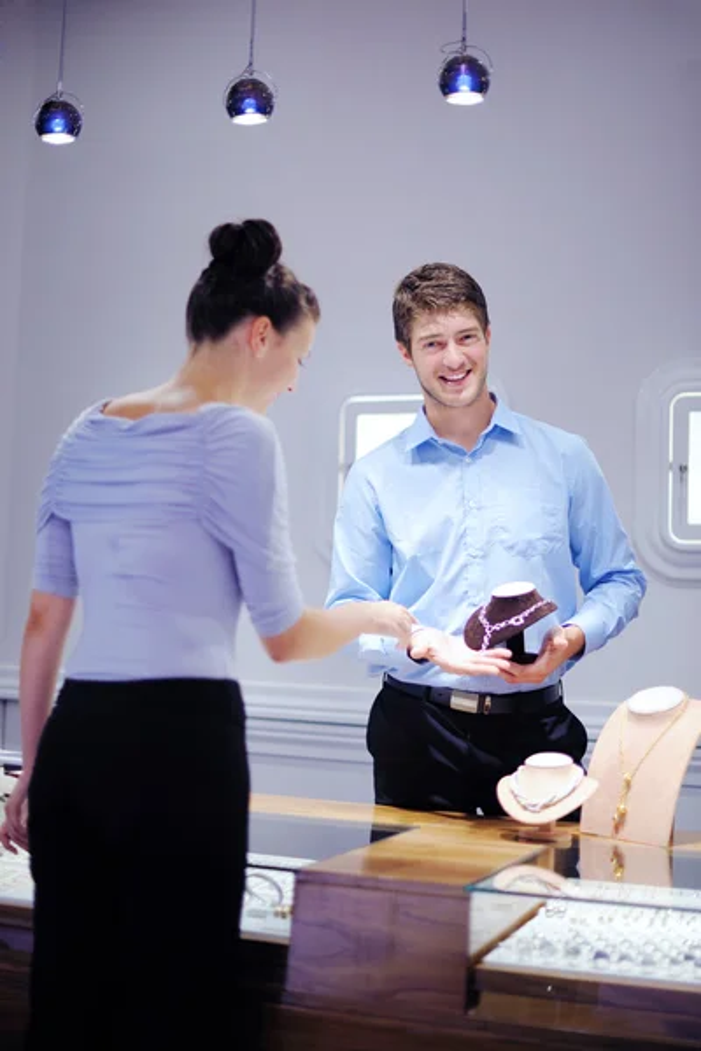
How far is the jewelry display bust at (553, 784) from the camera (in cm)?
260.4
